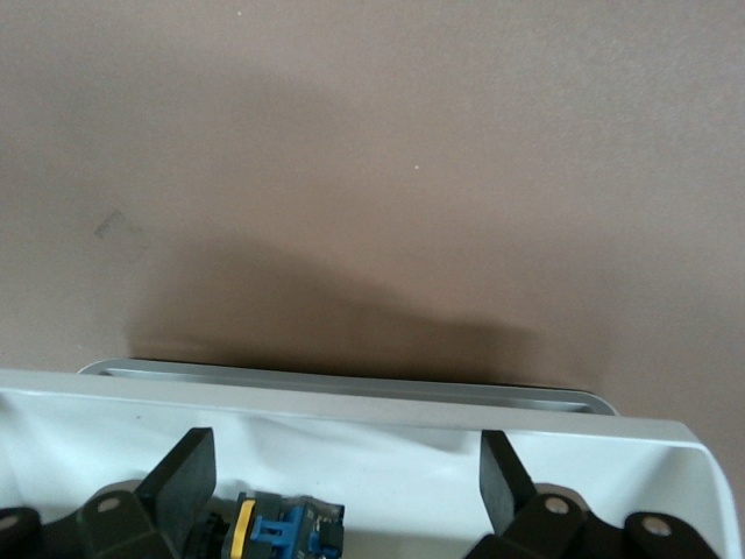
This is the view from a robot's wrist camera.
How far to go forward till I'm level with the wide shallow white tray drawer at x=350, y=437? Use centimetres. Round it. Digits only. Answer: 2
